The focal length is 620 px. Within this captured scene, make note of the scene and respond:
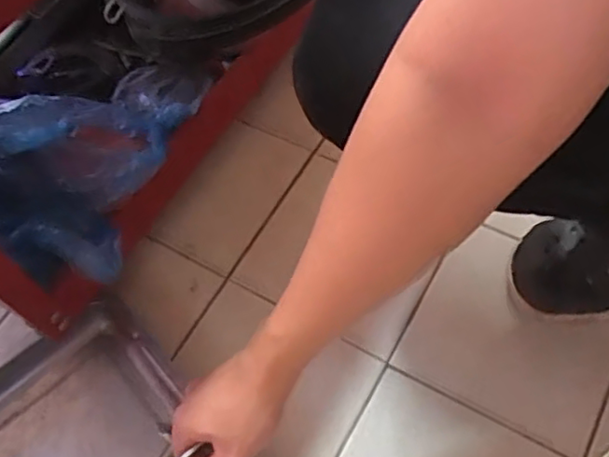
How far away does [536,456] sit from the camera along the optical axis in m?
0.592

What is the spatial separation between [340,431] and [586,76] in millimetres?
442

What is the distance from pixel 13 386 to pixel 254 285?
0.873 ft

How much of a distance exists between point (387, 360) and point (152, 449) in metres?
0.251

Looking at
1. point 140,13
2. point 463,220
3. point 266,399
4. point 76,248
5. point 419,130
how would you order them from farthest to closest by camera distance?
point 140,13 → point 76,248 → point 266,399 → point 463,220 → point 419,130

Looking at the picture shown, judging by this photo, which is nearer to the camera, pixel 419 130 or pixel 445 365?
pixel 419 130

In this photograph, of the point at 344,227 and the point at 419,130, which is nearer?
the point at 419,130

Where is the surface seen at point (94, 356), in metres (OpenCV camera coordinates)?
(-0.221, 0.135, 0.645)

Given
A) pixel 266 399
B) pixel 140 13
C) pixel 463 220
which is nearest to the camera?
pixel 463 220

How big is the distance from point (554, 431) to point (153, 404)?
39.1cm

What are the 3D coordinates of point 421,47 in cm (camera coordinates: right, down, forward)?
(5.2, -8.1, 28.0)

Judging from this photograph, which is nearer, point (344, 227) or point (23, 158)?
point (344, 227)

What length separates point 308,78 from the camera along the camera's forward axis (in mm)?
389

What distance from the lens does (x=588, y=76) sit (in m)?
0.266

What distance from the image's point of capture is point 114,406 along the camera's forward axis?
0.630m

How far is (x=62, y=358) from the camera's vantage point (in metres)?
0.638

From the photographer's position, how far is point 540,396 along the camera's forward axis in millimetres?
624

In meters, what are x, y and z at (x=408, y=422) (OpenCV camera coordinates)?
(0.102, 0.190, 0.614)

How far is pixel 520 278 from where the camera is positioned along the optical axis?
63.1 cm

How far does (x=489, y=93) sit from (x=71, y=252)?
1.316ft

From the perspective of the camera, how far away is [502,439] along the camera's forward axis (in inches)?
23.78

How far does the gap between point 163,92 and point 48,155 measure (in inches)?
6.34

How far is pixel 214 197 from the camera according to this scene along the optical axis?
28.94 inches
